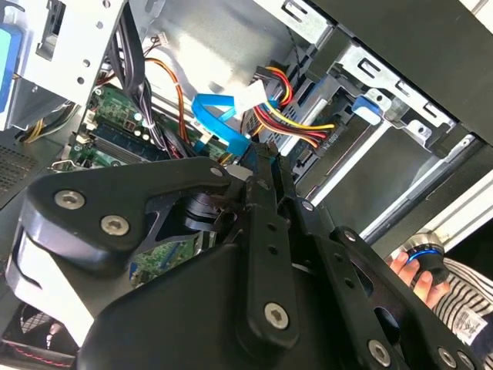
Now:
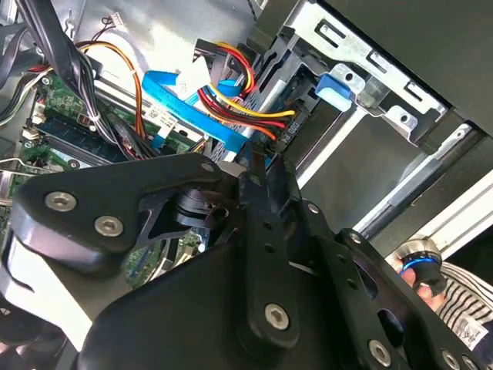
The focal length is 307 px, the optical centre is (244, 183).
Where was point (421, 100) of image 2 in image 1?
[436, 117]
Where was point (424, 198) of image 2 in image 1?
[436, 193]
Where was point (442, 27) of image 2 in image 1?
[453, 64]
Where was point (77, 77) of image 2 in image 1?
[140, 92]
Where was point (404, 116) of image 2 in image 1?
[421, 128]
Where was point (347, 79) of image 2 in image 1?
[378, 99]
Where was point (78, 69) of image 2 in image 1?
[142, 85]
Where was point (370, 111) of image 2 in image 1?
[393, 124]
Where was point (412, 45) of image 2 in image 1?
[431, 76]
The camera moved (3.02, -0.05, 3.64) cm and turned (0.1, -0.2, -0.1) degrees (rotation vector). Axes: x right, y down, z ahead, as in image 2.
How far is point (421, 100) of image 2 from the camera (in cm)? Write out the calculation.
Same point in image 1: (436, 117)
Lens distortion: small
With the camera's turn undone = (436, 117) rotated by (-0.1, 0.2, 0.1) degrees = (438, 118)
Parallax in y = 118 - 100 = 18 px
Pixels from centre = 118 - 183 = -65 px
Depth = (focal length * move down - pixels from centre * move ahead) / parallax = (307 * (-0.05) - (-65) * 3.64) / 18 = (-15.35 - (-236.6)) / 18 = 221.25 / 18 = 12.3 cm
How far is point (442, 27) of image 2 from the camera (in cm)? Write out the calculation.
Same point in image 1: (453, 64)
Lens distortion: small
With the camera's turn undone = (453, 64) rotated by (-0.1, 0.2, 0.1) degrees = (455, 65)
Parallax in y = 65 - 27 = 38 px
Pixels from centre = 65 - 183 = -118 px
Depth = (focal length * move down - pixels from centre * move ahead) / parallax = (307 * (-0.05) - (-118) * 3.64) / 38 = (-15.35 - (-429.52)) / 38 = 414.17 / 38 = 10.9 cm
